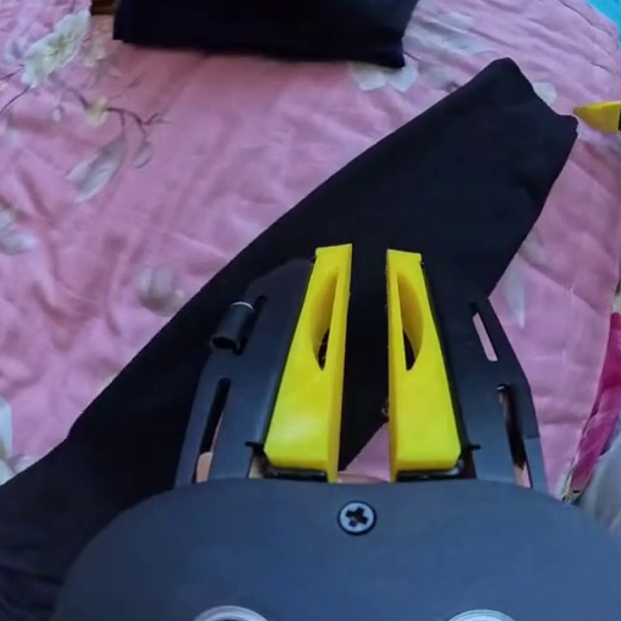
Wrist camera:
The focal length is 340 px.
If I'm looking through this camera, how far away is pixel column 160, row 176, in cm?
19.1 centimetres.
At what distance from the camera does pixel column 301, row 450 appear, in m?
0.069 metres.
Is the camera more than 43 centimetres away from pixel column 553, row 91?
Nope.
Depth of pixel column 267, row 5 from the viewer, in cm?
16.4 centimetres.
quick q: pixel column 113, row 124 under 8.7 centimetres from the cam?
Nope.
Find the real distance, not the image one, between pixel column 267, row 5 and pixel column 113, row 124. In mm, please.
130 millimetres.
